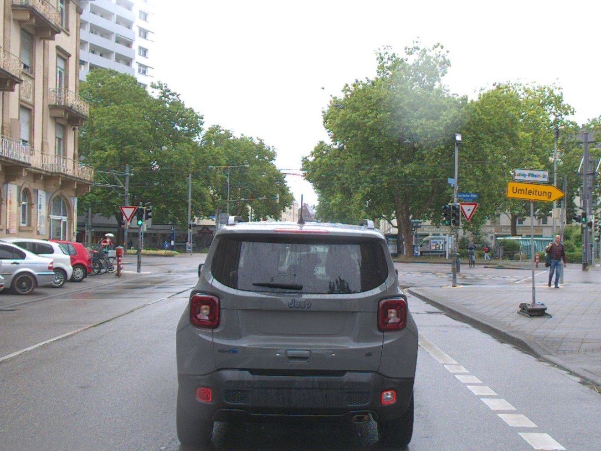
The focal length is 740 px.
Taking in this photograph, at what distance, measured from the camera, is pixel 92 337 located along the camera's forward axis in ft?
40.3

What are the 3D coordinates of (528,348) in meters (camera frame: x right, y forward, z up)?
(3.55, 11.25, -1.83)

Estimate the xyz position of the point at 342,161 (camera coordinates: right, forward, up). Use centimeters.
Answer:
(423, 7295, 608)

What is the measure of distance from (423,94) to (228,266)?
70.6m

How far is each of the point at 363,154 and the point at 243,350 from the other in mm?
67492

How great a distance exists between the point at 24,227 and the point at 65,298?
17352 millimetres

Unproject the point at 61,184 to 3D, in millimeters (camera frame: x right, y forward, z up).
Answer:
(-13420, 42545, 2208)

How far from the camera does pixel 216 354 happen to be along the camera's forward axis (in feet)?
16.0

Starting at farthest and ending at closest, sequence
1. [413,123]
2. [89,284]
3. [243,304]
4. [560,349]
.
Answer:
[413,123]
[89,284]
[560,349]
[243,304]

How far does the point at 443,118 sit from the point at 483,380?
61.4m

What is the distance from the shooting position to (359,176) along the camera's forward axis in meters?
70.4

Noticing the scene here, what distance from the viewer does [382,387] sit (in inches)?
189

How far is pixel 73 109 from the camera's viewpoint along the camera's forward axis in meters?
43.6

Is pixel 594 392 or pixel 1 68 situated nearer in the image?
pixel 594 392

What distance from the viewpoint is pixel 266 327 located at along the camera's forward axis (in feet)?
16.2

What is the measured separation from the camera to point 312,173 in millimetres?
73910

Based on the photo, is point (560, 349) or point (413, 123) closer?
point (560, 349)

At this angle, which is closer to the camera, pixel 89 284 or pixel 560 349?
pixel 560 349

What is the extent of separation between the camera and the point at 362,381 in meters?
4.92

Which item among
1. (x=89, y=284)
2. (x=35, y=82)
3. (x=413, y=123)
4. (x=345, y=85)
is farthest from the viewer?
(x=345, y=85)

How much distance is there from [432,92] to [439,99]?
4561 mm

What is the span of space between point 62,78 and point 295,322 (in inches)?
1648

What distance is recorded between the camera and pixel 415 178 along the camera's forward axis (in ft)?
239
